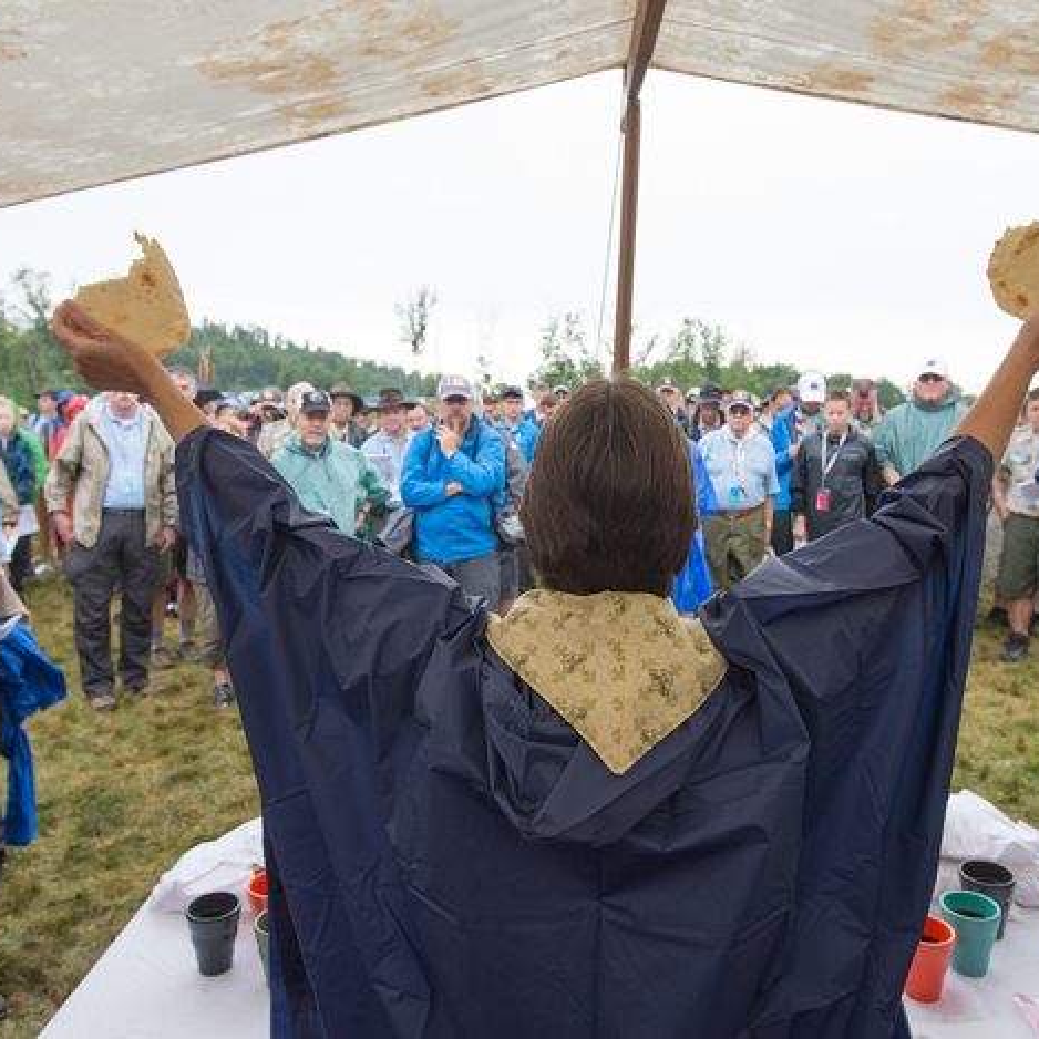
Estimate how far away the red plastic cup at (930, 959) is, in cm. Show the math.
Endpoints: (943, 919), (919, 1002)
True size ~ 18.2 cm
Apparent size = sqrt((943 - 919)**2 + (1002 - 919)**2) = 86 px
Focal length ~ 850 px
Distance from the camera = focal length * true size / apparent size = 850 * 18.2 / 86 = 179.9 cm
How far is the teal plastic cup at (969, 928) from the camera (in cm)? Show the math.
Endpoints: (967, 890), (980, 977)
True size ~ 19.6 cm
Apparent size = sqrt((980 - 967)**2 + (977 - 890)**2) = 88 px
Distance from the camera = focal length * true size / apparent size = 850 * 19.6 / 88 = 189.3 cm
